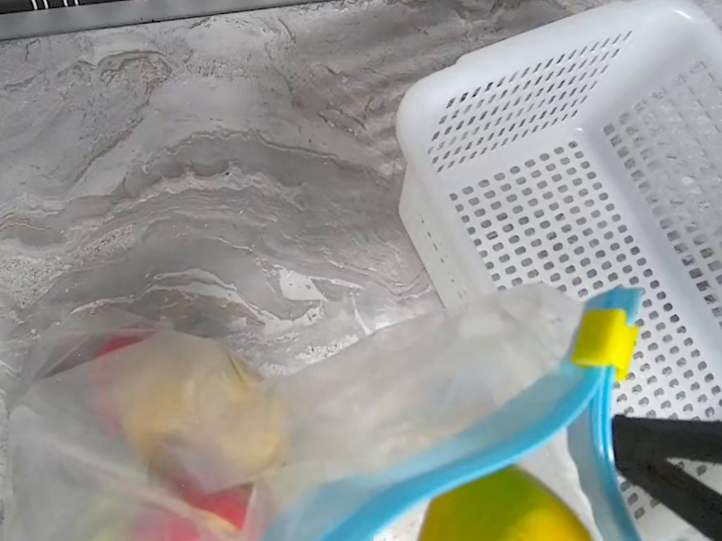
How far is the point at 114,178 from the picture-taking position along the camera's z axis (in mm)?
374

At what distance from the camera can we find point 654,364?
46.9 cm

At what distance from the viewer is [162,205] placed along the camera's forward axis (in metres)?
0.380

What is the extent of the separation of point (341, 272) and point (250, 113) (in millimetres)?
135

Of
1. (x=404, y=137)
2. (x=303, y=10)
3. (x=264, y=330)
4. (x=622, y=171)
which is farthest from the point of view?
(x=622, y=171)

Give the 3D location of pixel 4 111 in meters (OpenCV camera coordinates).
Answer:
(-0.256, -0.107, 0.360)

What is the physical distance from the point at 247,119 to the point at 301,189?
0.066 meters

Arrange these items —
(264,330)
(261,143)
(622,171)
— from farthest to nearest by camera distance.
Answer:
(622,171), (261,143), (264,330)

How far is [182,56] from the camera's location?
1.377 ft

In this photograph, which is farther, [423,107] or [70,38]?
[70,38]

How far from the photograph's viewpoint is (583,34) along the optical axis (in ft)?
1.336

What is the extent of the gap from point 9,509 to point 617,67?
0.507 meters

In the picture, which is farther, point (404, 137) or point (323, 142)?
point (323, 142)

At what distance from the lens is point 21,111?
1.196 ft

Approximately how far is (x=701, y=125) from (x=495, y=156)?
0.138 metres

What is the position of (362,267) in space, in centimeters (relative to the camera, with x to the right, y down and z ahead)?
(-0.3, -0.3, 42.0)

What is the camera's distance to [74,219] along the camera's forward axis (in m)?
0.356

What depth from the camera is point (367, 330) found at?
405 millimetres

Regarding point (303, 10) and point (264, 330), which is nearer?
point (264, 330)

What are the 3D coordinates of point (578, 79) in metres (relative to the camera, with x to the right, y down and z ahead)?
(0.154, -0.132, 0.453)

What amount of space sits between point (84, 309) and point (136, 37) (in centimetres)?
20.5

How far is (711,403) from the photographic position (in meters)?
0.476

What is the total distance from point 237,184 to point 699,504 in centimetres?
31.9
